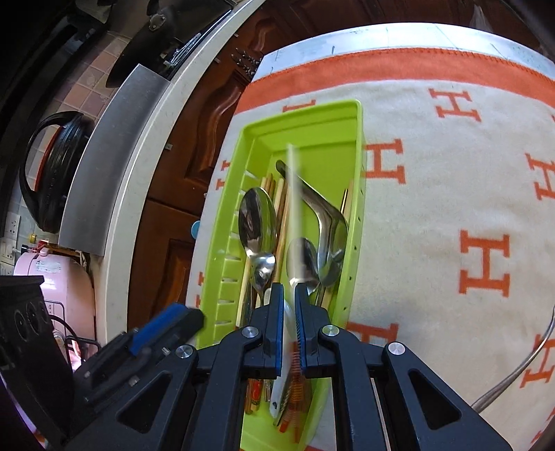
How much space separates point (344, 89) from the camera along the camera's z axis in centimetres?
18.9

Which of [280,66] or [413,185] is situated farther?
[280,66]

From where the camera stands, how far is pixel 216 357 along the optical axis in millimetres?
62

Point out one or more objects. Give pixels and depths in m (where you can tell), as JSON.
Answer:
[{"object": "pale chopstick", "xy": [294, 208], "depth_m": 0.181}, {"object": "metal fork", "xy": [513, 375]}, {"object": "tray", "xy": [302, 111], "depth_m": 0.154}]

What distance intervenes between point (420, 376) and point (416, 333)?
8.5cm

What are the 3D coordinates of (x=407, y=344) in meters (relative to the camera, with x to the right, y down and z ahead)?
(0.084, 0.074, 0.119)

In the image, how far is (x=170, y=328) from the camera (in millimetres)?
114

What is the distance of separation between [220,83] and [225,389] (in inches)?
19.56

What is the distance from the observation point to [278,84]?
0.250m

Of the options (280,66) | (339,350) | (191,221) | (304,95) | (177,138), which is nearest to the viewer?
(339,350)

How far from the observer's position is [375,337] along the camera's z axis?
132 millimetres

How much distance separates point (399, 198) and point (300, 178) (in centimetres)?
8.8

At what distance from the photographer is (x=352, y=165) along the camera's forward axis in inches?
6.57

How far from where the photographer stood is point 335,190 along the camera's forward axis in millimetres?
171

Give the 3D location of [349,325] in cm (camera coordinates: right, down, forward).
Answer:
(4.7, 6.5, 14.4)

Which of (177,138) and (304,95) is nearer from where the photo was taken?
(304,95)

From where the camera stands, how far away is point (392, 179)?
0.149m

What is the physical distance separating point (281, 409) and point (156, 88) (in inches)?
20.10
